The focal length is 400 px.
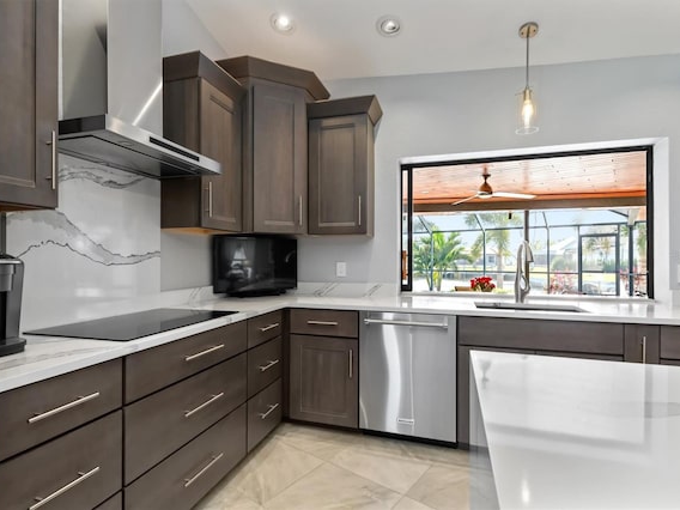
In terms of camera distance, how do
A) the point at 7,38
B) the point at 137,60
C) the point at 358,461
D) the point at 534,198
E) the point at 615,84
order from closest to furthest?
the point at 7,38 → the point at 137,60 → the point at 358,461 → the point at 615,84 → the point at 534,198

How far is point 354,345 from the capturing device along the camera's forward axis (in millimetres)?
2574

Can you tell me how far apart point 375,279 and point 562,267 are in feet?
5.02

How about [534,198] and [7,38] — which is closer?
[7,38]

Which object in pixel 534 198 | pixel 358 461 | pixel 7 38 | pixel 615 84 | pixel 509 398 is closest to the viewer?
pixel 509 398

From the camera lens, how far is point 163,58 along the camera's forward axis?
234 centimetres

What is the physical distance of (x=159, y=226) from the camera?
2369 millimetres

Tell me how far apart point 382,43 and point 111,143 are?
2.02 meters

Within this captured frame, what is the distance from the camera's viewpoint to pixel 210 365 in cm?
186

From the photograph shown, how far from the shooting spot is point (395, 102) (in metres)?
3.12

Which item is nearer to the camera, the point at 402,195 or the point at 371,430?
the point at 371,430

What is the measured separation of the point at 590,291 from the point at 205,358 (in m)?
2.87

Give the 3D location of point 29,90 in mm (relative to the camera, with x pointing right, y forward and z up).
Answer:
(-985, 1254, 521)

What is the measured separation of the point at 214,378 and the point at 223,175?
123 cm

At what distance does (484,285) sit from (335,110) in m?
1.80

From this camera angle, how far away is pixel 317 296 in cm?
322

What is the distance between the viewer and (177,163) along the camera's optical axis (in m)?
1.98

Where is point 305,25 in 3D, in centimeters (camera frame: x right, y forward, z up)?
(-24, 276, 158)

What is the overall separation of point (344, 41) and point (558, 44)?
4.71 ft

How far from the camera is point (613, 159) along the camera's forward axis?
10.1 ft

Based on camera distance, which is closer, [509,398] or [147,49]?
[509,398]

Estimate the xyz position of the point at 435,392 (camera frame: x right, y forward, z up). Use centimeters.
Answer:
(58, 245, -83)

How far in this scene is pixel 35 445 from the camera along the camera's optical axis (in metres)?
1.10
